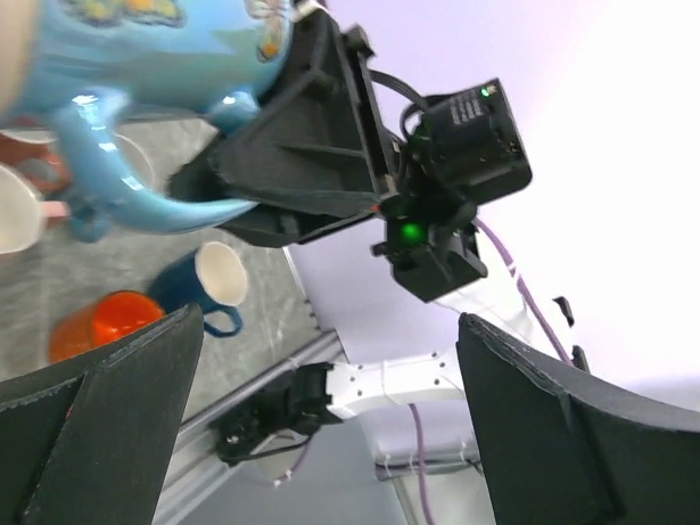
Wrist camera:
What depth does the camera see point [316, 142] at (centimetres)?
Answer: 20 cm
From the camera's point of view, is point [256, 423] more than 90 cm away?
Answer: No
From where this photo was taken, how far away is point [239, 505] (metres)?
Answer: 0.59 m
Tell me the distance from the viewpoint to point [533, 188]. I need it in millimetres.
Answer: 747 mm
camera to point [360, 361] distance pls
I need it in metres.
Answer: 0.93 m
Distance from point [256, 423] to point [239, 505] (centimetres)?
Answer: 11 cm
